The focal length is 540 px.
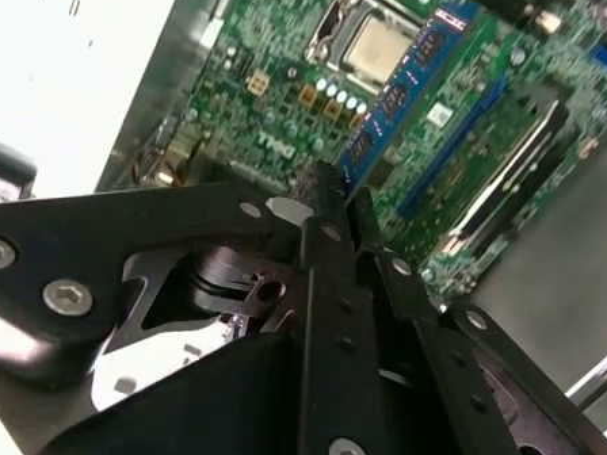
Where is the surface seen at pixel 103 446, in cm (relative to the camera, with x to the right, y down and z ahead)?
(-2.3, 2.5, 6.0)

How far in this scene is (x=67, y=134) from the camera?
0.21 metres

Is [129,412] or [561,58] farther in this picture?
[561,58]

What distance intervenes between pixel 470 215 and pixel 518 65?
0.340 ft

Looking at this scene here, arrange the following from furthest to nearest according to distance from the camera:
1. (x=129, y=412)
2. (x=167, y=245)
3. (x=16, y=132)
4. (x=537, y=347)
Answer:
(x=537, y=347)
(x=16, y=132)
(x=167, y=245)
(x=129, y=412)

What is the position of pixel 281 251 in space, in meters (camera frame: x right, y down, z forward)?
(-0.005, 0.005, 0.120)

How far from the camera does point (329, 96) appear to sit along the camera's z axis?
33.9cm

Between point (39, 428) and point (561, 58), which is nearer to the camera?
point (39, 428)

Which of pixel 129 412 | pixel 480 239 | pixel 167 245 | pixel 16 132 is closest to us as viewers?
pixel 129 412

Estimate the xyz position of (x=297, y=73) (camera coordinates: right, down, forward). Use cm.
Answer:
(-0.4, -9.5, 33.3)

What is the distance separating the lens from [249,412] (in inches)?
2.90

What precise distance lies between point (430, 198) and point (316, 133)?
3.31 inches

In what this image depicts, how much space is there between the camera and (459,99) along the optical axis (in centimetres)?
34.0

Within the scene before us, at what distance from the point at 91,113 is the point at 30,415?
0.16 m

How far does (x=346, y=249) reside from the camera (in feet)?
0.41

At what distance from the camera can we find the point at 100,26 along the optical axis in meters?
0.19

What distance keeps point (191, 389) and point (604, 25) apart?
1.113ft

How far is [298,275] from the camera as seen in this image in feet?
0.35

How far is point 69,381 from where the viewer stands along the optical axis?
73mm

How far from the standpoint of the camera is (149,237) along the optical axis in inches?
3.67

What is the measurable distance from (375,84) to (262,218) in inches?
9.31

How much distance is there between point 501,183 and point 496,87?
72mm

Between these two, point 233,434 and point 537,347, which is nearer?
point 233,434
